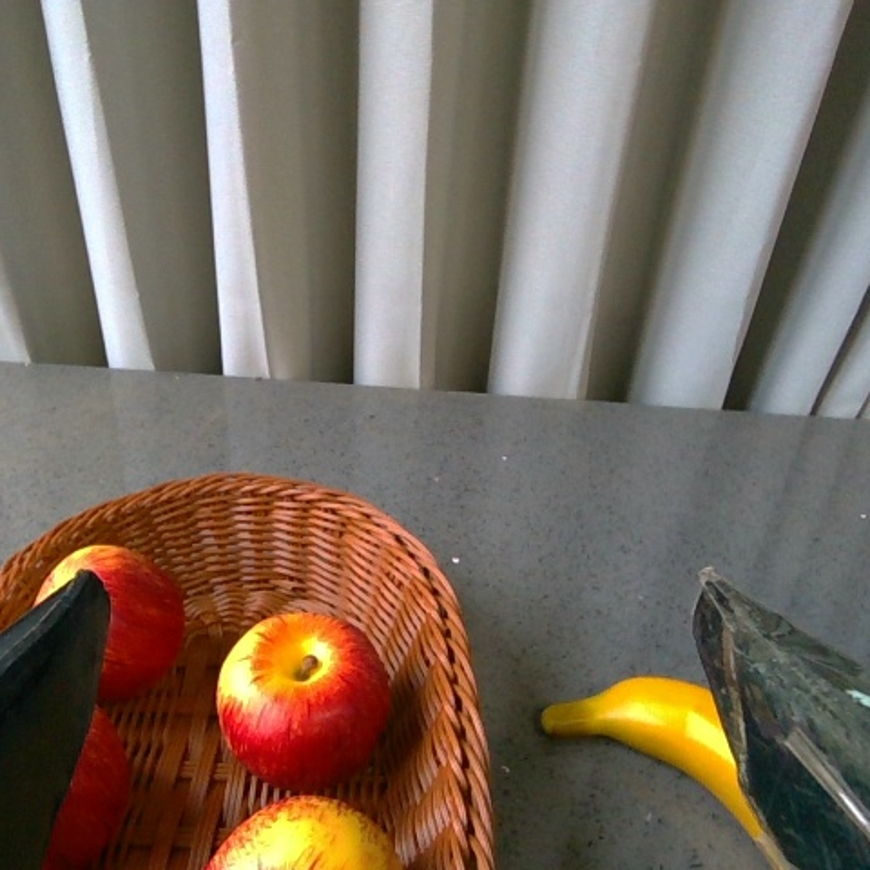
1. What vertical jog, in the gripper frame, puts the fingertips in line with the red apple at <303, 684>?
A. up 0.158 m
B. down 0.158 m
B.
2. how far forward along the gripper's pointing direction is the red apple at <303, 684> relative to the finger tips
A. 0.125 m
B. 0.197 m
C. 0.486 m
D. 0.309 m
A.
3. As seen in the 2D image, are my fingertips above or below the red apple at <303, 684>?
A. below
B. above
B.
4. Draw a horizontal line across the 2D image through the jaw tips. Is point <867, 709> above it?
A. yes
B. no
B.
